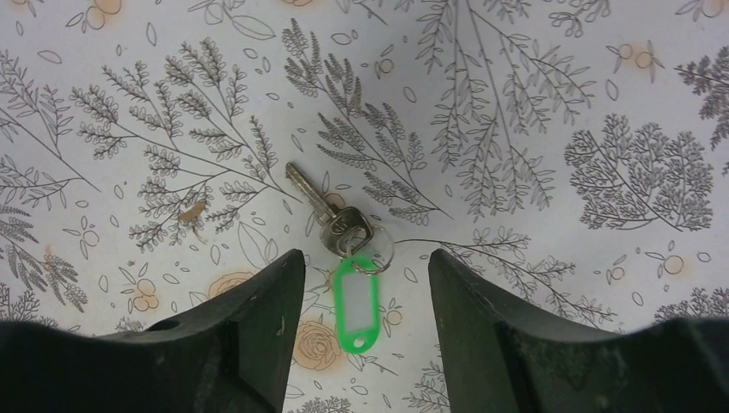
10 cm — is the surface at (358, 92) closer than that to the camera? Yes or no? No.
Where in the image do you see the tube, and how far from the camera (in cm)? Can't see any tube.
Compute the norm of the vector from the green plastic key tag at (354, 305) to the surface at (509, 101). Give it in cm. ~11.7 cm.
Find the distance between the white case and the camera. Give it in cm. Not in frame.
